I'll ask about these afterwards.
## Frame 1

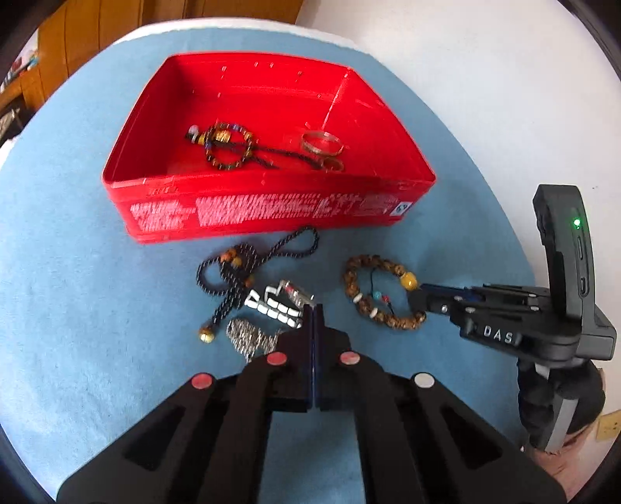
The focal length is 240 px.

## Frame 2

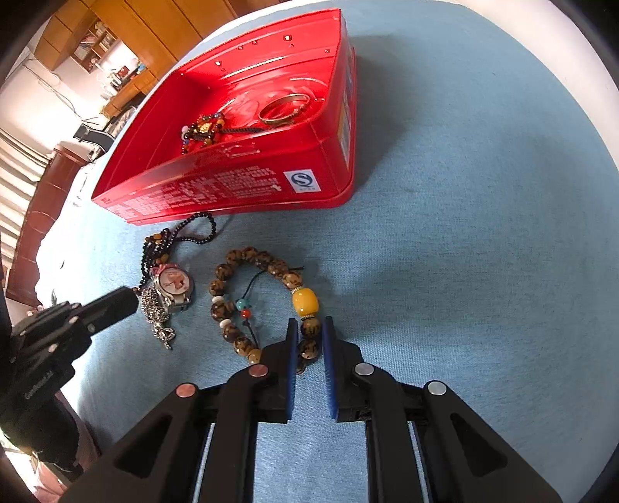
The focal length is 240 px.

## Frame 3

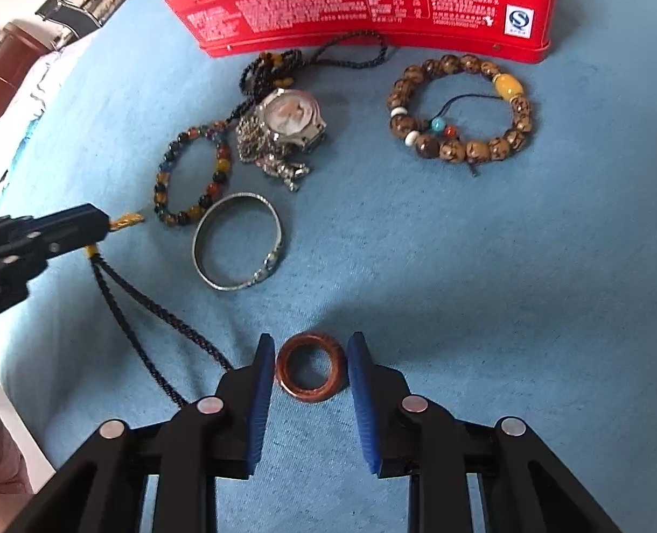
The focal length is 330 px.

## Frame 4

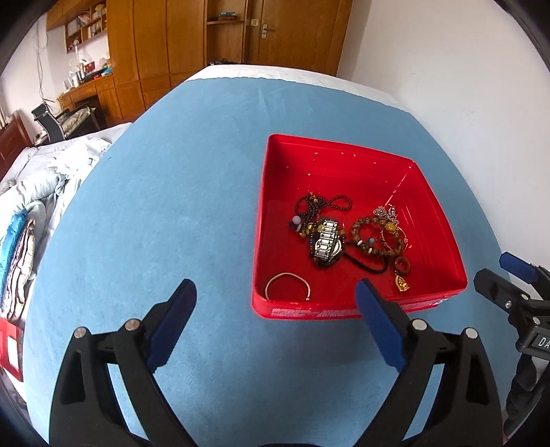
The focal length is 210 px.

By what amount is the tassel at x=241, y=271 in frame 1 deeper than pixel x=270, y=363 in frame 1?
about 3.3 inches
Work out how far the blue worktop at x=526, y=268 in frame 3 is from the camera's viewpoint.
about 4.7 inches
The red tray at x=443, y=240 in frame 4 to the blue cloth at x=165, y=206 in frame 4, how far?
about 15.4 inches
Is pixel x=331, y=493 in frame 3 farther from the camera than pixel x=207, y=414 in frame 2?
yep
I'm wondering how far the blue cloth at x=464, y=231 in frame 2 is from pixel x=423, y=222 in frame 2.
about 1.0 inches
